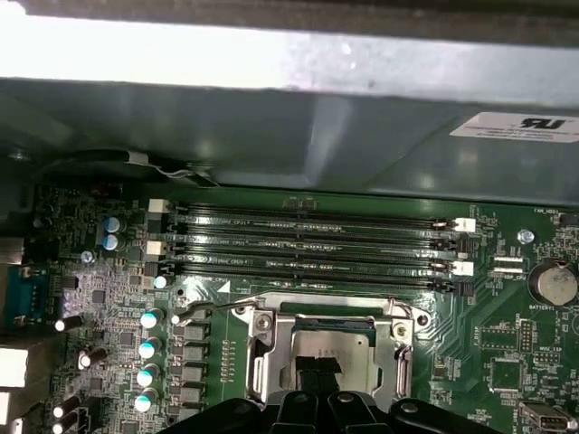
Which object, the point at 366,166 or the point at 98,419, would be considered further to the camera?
the point at 98,419

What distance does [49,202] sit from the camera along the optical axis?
0.188 m

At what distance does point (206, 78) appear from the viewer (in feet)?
0.128

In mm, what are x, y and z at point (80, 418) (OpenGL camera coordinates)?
(-102, -96, -173)

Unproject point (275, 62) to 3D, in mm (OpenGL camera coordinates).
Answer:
(-2, 17, -39)

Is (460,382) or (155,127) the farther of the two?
(460,382)

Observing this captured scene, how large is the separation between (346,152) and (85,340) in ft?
0.550

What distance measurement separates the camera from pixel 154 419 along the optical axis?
0.184 meters

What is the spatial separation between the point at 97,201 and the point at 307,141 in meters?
0.131

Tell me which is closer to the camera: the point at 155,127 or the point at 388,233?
the point at 155,127

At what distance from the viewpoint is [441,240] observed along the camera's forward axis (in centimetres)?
18.0

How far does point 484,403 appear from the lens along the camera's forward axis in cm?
18.3

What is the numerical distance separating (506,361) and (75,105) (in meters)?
0.218

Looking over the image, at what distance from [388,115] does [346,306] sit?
0.126 metres

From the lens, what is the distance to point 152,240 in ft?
0.556

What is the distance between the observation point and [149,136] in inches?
4.84

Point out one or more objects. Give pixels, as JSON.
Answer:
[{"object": "thin wire lever", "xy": [204, 306]}]

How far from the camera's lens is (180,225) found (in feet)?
0.593
